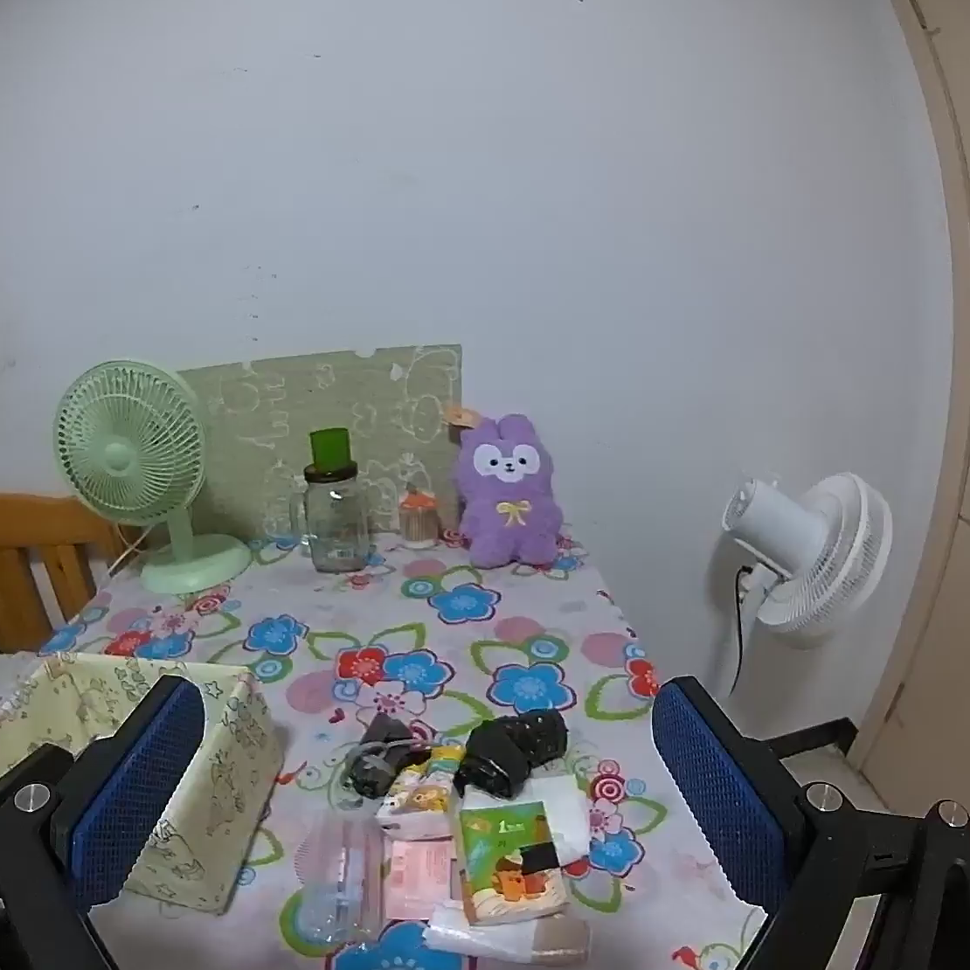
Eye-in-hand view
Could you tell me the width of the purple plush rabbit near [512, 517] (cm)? Approximately 12.1 cm.
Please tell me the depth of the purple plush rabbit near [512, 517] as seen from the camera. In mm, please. Approximately 690 mm.
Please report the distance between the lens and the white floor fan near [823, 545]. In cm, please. Approximately 63.5 cm.
